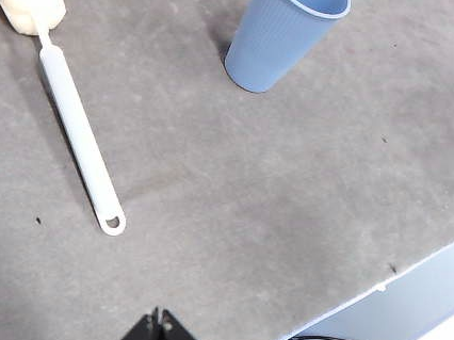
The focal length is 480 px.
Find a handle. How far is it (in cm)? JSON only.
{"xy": [80, 134], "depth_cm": 37.3}
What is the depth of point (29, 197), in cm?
35.1
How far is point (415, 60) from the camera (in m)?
0.630
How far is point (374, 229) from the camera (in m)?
0.460
